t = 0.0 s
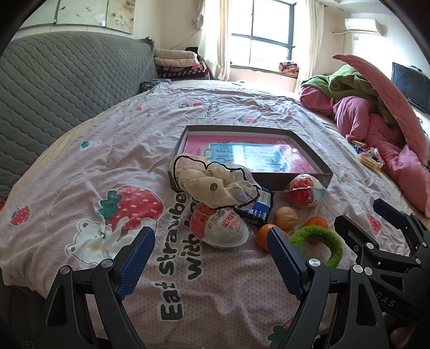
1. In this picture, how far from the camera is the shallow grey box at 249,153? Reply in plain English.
Roughly 365 millimetres.
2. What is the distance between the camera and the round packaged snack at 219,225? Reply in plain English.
About 172 millimetres from the camera.
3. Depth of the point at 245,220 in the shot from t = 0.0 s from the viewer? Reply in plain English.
Around 224 millimetres.
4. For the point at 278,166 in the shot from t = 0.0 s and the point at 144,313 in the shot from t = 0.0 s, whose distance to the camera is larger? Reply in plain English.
The point at 278,166 in the shot from t = 0.0 s is more distant.
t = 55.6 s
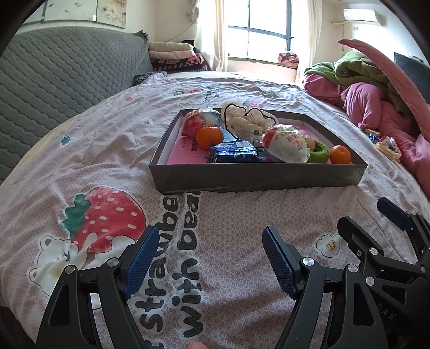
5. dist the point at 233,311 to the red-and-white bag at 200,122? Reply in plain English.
Around 247 millimetres.
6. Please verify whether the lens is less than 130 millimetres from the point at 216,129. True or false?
False.
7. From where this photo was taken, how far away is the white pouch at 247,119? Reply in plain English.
That's 248 millimetres.
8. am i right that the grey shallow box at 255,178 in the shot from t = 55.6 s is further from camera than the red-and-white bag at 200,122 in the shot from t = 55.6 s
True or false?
False.
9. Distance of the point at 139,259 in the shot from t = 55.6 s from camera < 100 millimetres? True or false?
True.
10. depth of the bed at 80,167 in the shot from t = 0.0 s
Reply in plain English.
Close to 300 millimetres.
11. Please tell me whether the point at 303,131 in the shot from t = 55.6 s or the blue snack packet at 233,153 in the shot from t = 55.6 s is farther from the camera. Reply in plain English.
I'd go with the point at 303,131 in the shot from t = 55.6 s.
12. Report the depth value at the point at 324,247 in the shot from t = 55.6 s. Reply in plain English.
Close to 127 millimetres.
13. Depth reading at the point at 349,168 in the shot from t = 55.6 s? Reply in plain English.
168 millimetres.
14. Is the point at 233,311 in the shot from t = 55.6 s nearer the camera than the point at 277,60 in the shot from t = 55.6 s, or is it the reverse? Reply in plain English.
The point at 233,311 in the shot from t = 55.6 s is closest.
